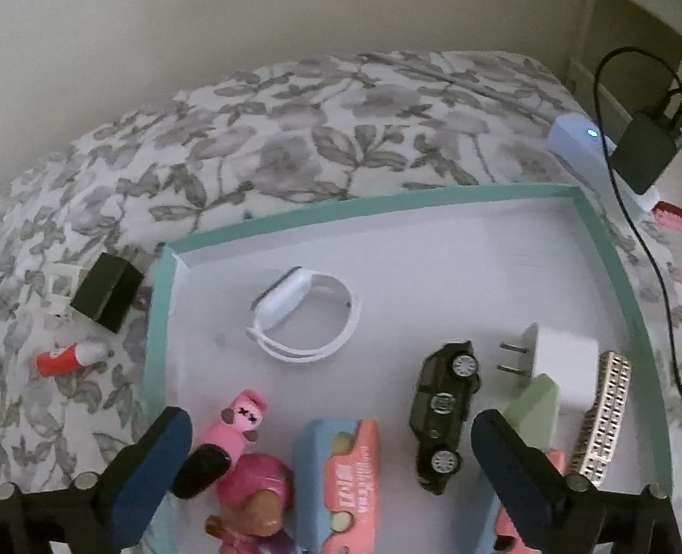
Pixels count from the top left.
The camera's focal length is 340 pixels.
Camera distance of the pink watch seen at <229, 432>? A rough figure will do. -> 127 mm
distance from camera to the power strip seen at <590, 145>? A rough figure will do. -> 216 mm
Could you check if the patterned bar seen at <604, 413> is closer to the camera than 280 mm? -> Yep
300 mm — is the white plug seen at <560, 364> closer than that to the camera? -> Yep
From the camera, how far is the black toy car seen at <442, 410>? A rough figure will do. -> 136 mm
